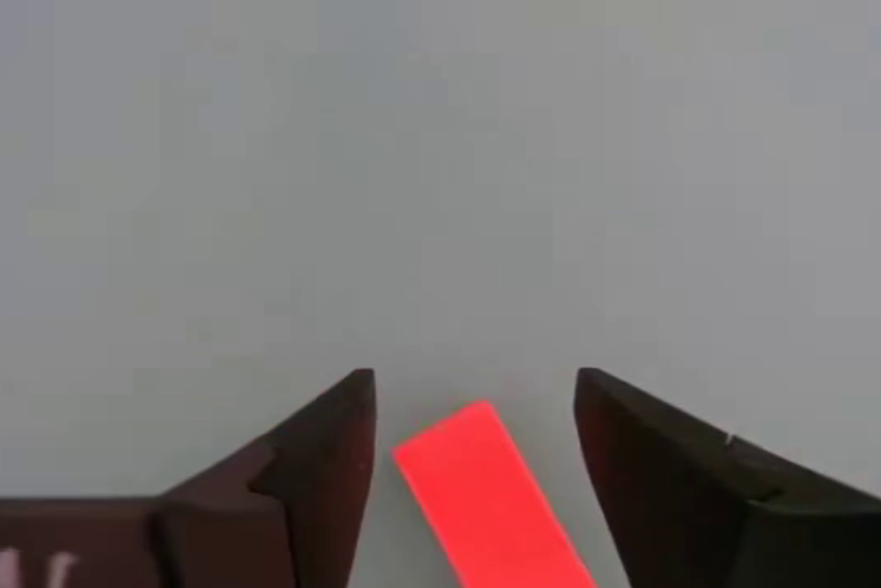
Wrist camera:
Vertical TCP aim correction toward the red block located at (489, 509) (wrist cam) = down
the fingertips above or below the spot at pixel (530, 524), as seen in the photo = above
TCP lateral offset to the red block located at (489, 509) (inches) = right: 0.2
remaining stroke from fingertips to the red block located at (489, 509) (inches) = 0.4
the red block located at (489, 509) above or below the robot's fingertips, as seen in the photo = below
